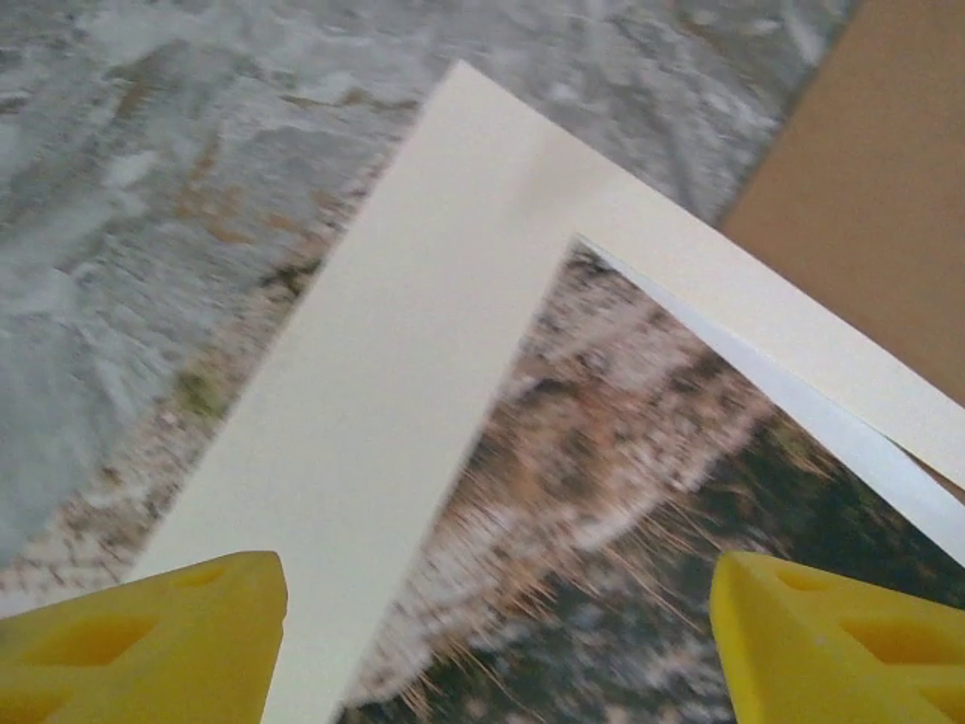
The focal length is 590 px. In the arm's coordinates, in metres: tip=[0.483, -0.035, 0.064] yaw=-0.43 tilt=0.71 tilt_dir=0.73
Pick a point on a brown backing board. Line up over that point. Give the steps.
Brown backing board: at (852, 207)
Going straight down, the gripper lands at: (436, 553)
Gap right in the image ~ 0.135 m
Gap up in the image ~ 0.102 m
Image right, in the arm's axes = (cos(yaw), sin(yaw)) = (cos(-0.43), sin(-0.43)) = (0.909, -0.417)
Image up, in the arm's axes = (-sin(yaw), cos(yaw)) = (0.417, 0.909)
Move = gap right * image right + gap up * image up = 0.135 * (0.909, -0.417) + 0.102 * (0.417, 0.909) = (0.165, 0.036) m
New position = tip + move = (0.483, -0.035) + (0.165, 0.036) = (0.648, 0.001) m
Distance to move = sqrt(0.165**2 + 0.036**2) = 0.169 m
Lined up before the move (within 0.02 m)? 0.169 >= 0.02, so no
